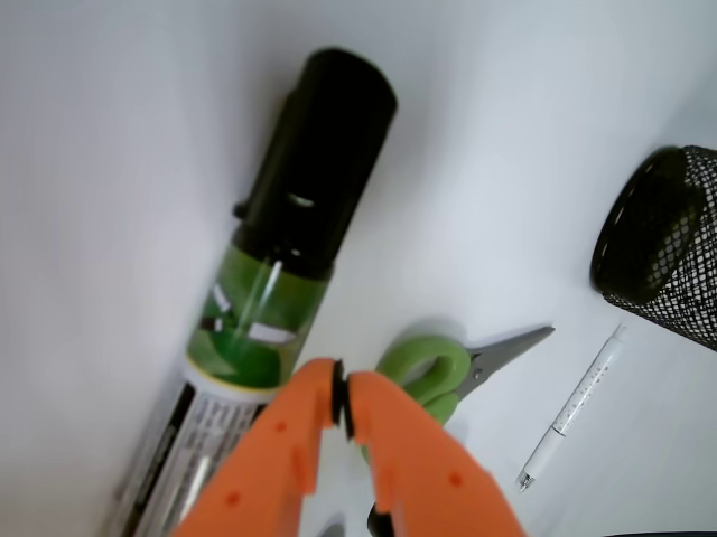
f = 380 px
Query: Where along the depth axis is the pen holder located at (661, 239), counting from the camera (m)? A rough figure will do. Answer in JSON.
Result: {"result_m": 0.17}
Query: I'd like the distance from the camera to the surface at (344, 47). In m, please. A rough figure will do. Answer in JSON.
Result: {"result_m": 0.07}
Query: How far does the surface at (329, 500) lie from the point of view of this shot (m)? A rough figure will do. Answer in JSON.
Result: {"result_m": 0.13}
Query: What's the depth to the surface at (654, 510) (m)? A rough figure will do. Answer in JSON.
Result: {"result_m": 0.62}
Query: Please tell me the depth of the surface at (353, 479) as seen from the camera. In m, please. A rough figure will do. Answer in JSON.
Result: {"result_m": 0.14}
